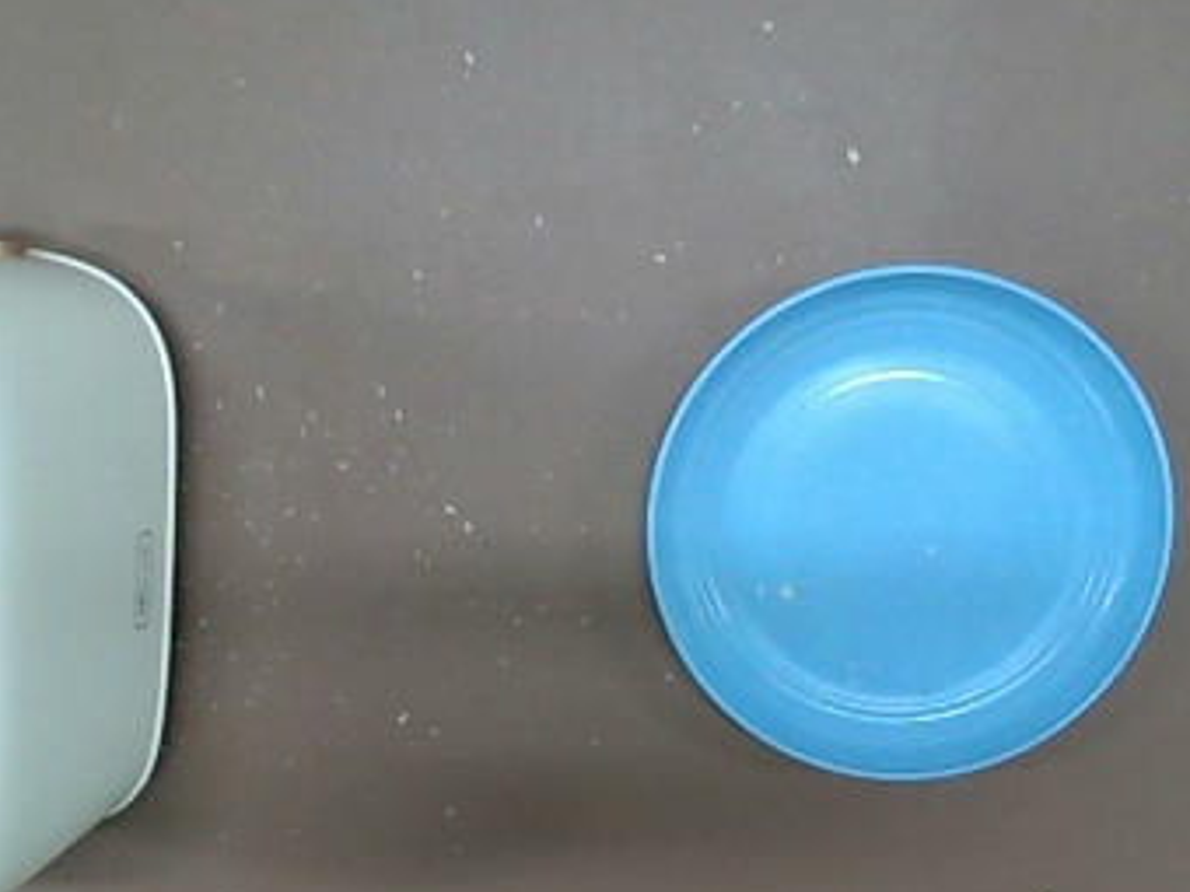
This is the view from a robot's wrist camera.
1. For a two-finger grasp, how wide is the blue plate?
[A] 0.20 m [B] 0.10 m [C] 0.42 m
[A]
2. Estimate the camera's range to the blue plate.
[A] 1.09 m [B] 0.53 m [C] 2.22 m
[B]
